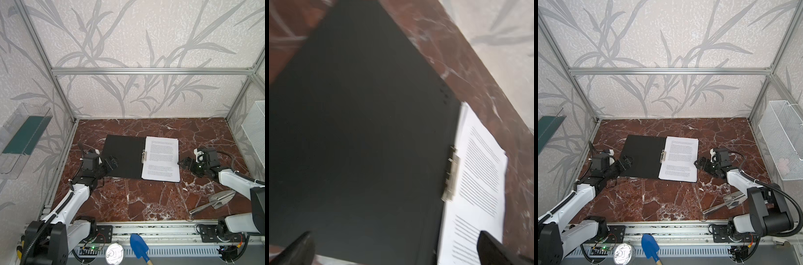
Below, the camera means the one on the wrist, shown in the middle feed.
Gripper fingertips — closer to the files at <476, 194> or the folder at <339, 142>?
The folder
